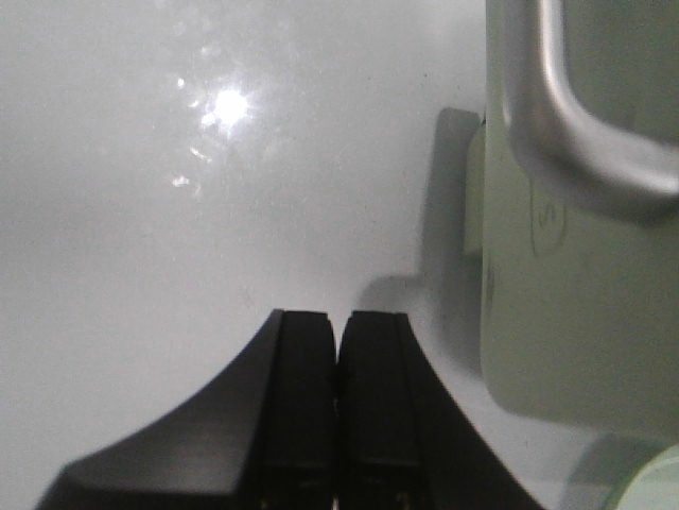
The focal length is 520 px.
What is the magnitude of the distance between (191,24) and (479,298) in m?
0.271

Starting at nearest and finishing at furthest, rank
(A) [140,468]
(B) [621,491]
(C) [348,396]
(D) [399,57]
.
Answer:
1. (A) [140,468]
2. (C) [348,396]
3. (B) [621,491]
4. (D) [399,57]

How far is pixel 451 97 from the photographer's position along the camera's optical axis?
0.393 metres

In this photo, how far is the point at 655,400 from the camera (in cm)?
15.8

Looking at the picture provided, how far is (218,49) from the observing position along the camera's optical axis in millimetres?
358

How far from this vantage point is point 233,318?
0.315 meters

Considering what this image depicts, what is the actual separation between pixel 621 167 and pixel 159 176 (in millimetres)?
269

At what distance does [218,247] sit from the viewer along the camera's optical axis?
32.4 centimetres

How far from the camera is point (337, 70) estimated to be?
1.235ft

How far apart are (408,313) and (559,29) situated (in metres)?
0.230

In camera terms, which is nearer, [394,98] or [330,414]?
[330,414]

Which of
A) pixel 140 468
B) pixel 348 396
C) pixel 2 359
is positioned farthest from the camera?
pixel 2 359

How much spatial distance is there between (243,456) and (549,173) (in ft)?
0.340

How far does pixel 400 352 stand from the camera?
0.101 m

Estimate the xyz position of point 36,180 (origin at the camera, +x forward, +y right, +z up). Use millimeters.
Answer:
(308, -178, 30)

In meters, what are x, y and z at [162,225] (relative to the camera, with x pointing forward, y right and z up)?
(0.319, -0.108, 0.003)

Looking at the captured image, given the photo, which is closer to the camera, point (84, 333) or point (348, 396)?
point (348, 396)

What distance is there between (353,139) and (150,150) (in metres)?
0.135

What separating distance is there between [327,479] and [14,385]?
273 millimetres

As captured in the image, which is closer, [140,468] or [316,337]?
[140,468]

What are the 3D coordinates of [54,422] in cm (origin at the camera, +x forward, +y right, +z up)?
(27.9, -15.2, -10.1)

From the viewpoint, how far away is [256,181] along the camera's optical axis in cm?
34.0

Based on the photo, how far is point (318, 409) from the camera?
84mm
